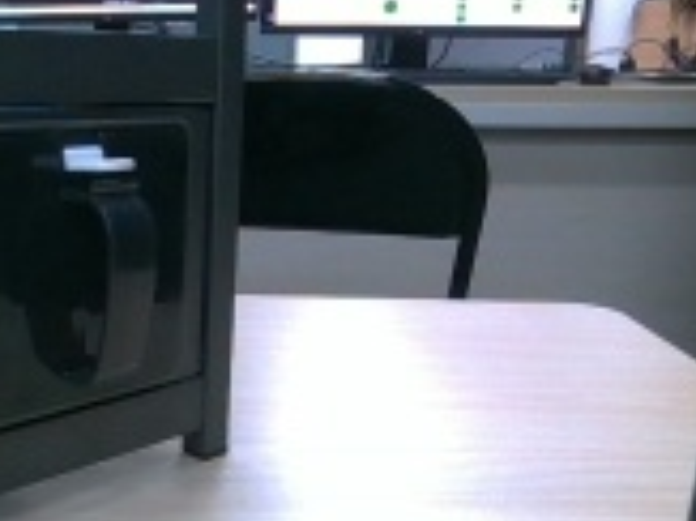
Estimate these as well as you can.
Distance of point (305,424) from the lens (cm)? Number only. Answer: 29.3
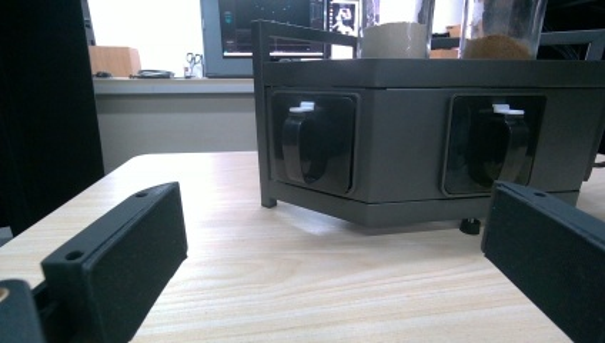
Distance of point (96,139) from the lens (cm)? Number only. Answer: 117.8
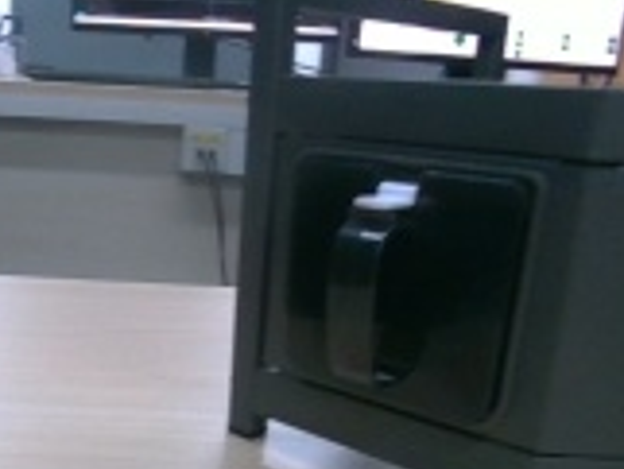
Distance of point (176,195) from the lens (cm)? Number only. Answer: 161.1
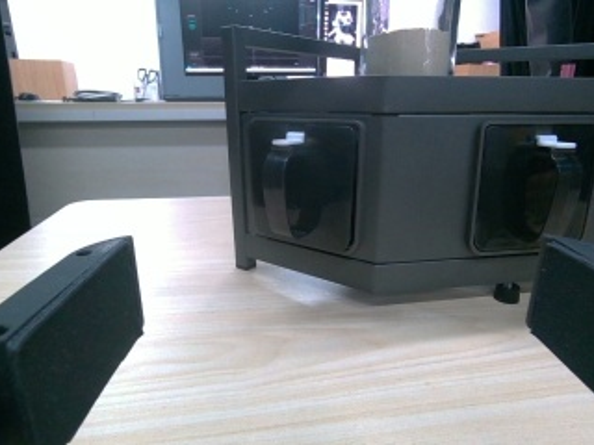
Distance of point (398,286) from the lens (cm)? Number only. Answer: 21.3
